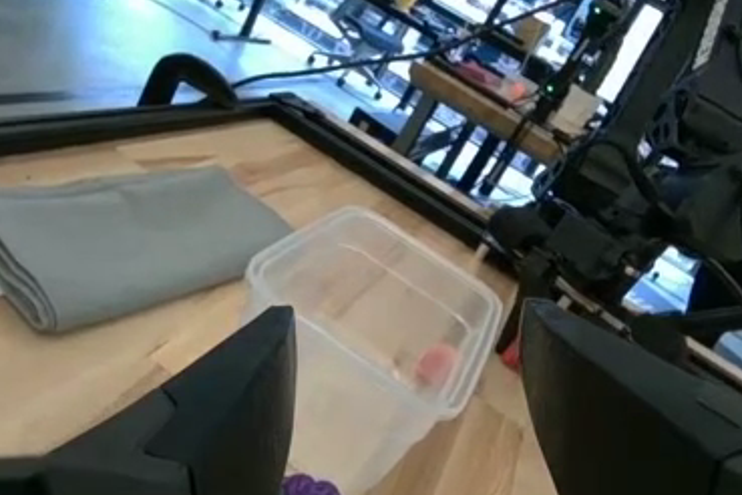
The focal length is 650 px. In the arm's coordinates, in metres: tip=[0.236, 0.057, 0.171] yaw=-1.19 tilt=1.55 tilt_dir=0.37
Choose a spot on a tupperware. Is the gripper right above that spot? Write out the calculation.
Tupperware: pixel (368, 322)
Going straight down, the gripper lands: below the image
Error right in the image ≈ 0.093 m
Error up in the image ≈ 0.318 m
Image right, in the arm's axes = (cos(yaw), sin(yaw)) = (cos(-1.19), sin(-1.19)) = (0.372, -0.928)
Image up, in the arm's axes = (-sin(yaw), cos(yaw)) = (0.928, 0.372)
Move = error right × image right + error up × image up = 0.093 × (0.372, -0.928) + 0.318 × (0.928, 0.372) = (0.330, 0.032) m
Target = tip + move = (0.236, 0.057) + (0.330, 0.032) = (0.566, 0.089) m
Distance to move = √(0.330² + 0.032²) = 0.332 m
Lined up (within 0.02 m)? 0.332 ≥ 0.02, so no
